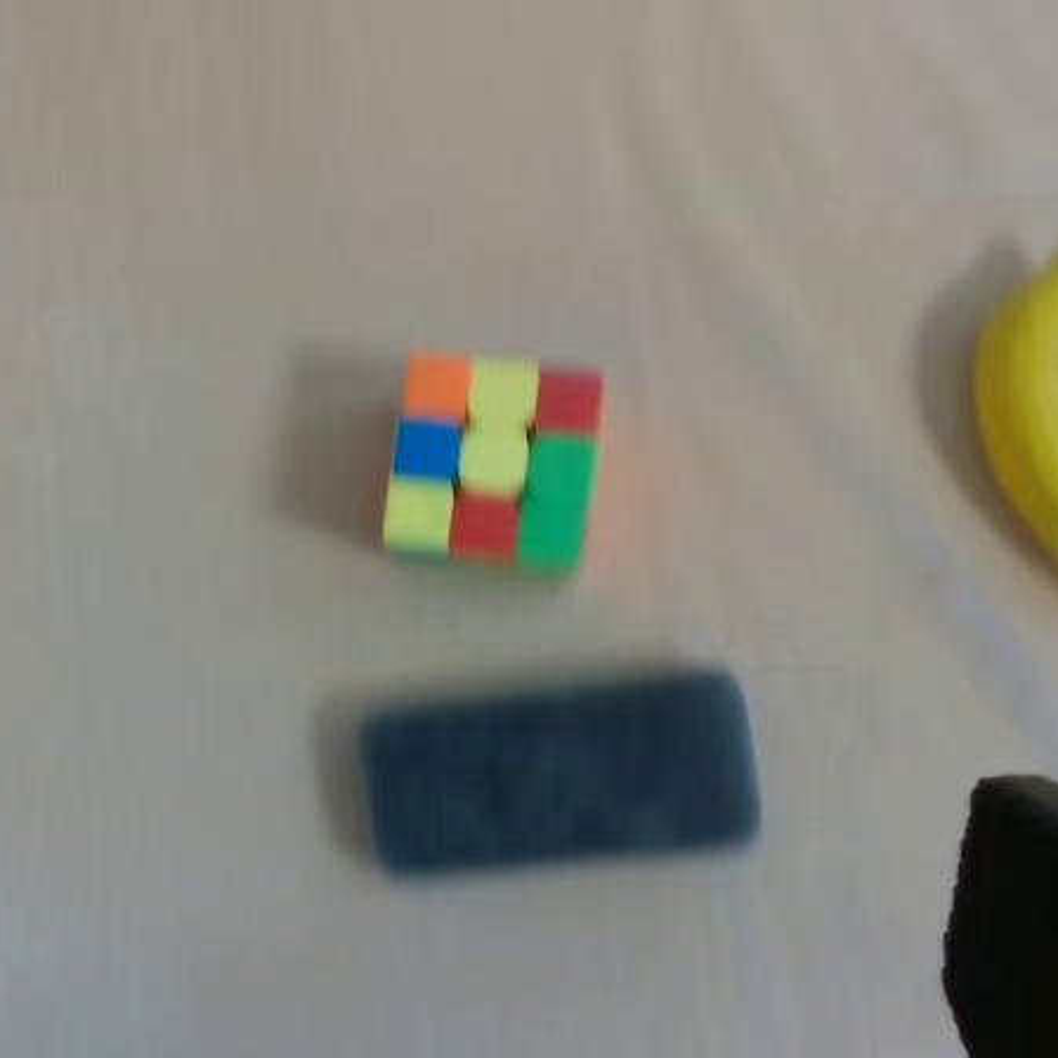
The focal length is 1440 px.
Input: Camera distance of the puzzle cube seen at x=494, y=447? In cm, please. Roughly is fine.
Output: ~39 cm.
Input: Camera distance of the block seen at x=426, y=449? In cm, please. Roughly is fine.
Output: ~40 cm.
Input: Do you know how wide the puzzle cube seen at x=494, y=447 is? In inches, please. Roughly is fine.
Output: ~2 in.
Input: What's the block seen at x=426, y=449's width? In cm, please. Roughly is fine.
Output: ~2 cm.
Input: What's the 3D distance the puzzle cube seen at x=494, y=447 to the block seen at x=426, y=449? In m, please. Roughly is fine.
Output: ~0.02 m.
